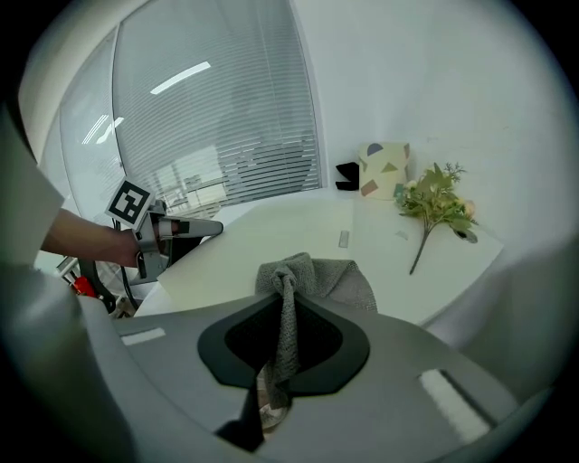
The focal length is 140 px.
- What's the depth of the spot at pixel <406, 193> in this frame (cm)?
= 30.9
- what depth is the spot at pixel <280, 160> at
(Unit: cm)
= 58.9
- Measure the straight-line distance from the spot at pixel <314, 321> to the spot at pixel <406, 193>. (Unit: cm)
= 42.2
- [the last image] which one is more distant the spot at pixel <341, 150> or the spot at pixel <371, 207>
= spot at pixel <341, 150>
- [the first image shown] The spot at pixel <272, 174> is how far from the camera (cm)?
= 61.8
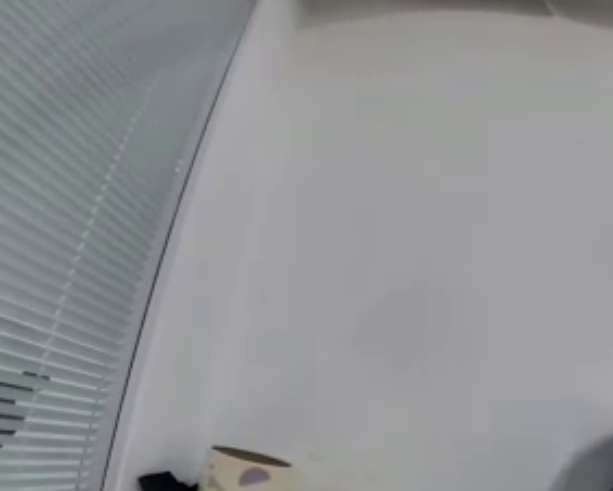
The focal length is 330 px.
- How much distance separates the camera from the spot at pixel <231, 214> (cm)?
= 85.4
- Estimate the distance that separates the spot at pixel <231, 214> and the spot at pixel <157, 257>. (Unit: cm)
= 28.0
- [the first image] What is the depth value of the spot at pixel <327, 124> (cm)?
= 48.5
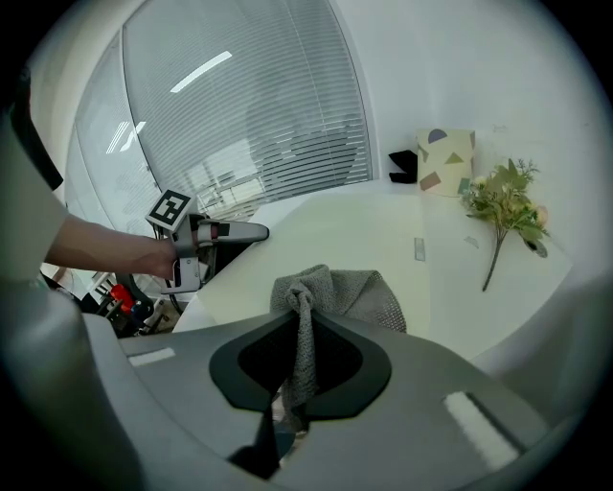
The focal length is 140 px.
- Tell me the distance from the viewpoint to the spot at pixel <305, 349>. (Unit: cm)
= 8.7
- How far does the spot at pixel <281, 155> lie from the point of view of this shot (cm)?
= 53.6
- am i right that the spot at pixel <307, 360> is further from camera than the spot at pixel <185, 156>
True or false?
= False.
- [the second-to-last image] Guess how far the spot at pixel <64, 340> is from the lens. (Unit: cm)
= 39.4
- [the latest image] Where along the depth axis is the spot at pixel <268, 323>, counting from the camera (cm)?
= 8.0
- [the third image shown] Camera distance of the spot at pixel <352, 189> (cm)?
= 50.4
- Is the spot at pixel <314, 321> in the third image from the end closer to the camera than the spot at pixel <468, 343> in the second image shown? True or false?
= True.
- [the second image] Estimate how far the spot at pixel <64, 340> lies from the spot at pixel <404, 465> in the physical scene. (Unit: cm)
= 66.1
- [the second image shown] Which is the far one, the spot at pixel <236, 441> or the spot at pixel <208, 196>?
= spot at pixel <208, 196>
